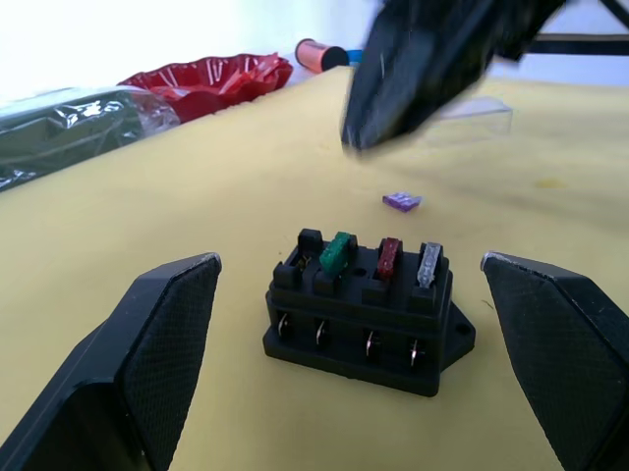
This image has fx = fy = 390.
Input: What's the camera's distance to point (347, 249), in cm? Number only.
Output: 15.3
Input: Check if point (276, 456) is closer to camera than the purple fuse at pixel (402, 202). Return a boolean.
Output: True
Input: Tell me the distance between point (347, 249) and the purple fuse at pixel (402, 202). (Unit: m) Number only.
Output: 0.096
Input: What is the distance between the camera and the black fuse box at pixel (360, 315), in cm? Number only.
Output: 13.6
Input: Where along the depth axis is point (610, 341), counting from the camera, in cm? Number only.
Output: 6.1
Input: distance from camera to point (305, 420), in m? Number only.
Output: 0.131
